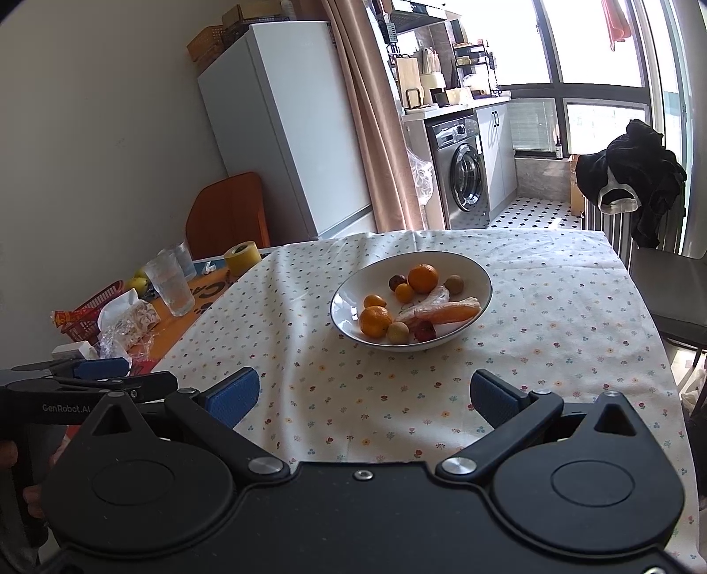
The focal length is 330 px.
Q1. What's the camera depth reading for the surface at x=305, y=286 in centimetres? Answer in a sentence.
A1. From where the picture was taken, the surface at x=305, y=286 is about 57.8 cm away.

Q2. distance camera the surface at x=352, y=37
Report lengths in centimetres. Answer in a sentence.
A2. The camera is separated from the surface at x=352, y=37 by 107.7 cm.

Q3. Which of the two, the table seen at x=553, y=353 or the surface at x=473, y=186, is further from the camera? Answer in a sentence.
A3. Looking at the table seen at x=553, y=353 and the surface at x=473, y=186, the one further back is the surface at x=473, y=186.

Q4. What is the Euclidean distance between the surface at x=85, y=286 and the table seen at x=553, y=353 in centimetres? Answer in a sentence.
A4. As the crow flies, the surface at x=85, y=286 to the table seen at x=553, y=353 is 154.2 cm.

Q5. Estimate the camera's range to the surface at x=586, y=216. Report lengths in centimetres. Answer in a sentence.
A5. The depth of the surface at x=586, y=216 is 108.9 cm.

